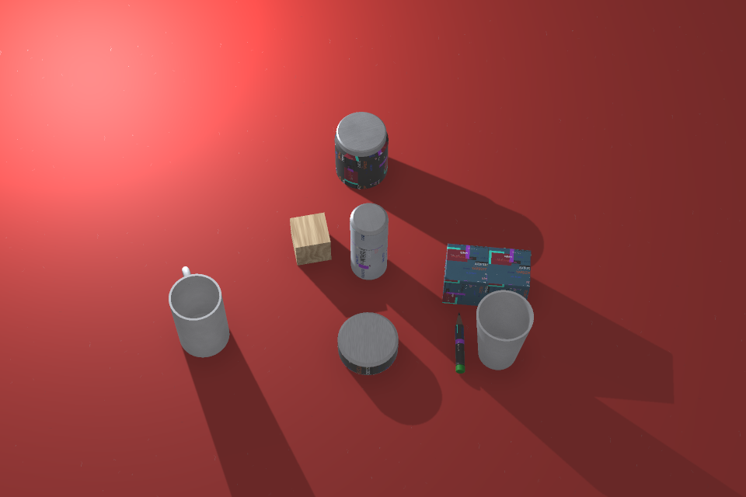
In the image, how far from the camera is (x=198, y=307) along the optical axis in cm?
177.5

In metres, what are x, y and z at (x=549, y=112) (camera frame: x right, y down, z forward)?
(0.280, -0.217, 1.984)

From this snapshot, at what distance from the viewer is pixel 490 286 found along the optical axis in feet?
5.753

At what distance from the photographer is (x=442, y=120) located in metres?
1.974

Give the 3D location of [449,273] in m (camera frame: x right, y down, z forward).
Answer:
(0.108, 0.035, 1.754)

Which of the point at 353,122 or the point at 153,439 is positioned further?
the point at 353,122

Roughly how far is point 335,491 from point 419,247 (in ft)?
1.299

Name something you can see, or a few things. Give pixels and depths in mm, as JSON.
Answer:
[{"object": "can", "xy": [369, 241], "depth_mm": 1727}, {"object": "cup", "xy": [504, 324], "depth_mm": 1750}]

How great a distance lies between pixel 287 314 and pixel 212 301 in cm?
11.3

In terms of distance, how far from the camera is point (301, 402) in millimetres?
1728

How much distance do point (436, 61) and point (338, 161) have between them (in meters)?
0.284

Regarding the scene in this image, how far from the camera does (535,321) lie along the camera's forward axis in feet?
5.888

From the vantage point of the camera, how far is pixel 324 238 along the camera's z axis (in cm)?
180.3

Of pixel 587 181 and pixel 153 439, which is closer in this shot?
pixel 153 439

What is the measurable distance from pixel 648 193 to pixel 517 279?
29.8 cm

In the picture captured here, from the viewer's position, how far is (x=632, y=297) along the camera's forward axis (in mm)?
1816

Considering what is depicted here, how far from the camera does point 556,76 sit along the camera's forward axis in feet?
6.628
